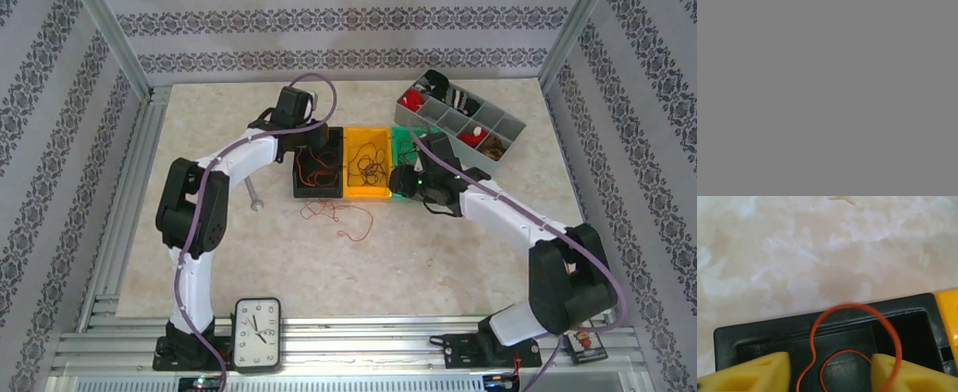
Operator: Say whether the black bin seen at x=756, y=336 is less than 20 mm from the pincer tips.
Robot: No.
